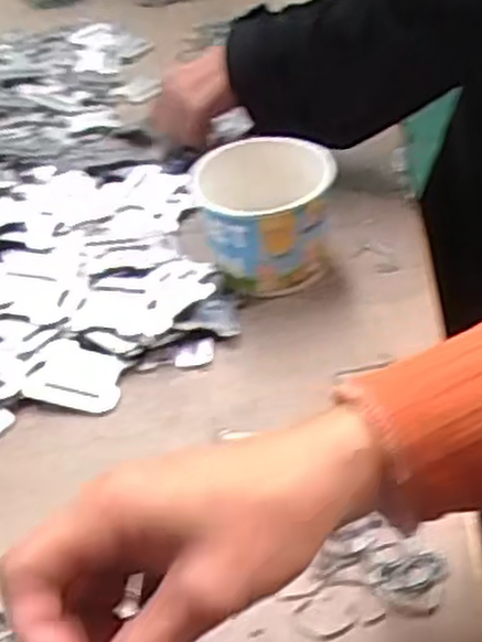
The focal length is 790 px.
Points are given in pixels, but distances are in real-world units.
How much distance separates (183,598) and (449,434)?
0.334 feet

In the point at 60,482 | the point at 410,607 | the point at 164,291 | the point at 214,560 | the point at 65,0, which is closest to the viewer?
the point at 214,560

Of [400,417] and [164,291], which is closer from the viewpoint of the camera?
[400,417]

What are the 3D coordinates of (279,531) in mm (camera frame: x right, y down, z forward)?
(12, 65, 248)

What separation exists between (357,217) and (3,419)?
0.955 feet

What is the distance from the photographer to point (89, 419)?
470 millimetres

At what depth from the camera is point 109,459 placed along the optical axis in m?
0.451

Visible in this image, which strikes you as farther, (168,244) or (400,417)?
(168,244)

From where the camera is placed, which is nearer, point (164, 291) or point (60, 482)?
point (60, 482)

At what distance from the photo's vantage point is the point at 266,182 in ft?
1.809

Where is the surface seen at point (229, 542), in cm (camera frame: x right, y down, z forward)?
(-0.3, 6.8, 24.5)

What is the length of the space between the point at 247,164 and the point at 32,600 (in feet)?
1.170

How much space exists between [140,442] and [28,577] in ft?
0.682

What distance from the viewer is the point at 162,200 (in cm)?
62.6

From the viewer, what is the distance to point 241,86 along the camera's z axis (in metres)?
0.612

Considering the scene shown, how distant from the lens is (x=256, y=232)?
496 mm

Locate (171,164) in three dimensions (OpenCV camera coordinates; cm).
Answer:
(-5.7, -12.9, 65.7)

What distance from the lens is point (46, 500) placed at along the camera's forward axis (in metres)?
0.433

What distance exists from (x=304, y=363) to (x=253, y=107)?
0.825 ft

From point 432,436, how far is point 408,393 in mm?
17

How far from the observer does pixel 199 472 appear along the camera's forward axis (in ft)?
0.848

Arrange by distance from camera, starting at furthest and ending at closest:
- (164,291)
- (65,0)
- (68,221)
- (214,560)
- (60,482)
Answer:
(65,0), (68,221), (164,291), (60,482), (214,560)

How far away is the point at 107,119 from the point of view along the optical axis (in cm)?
74.6
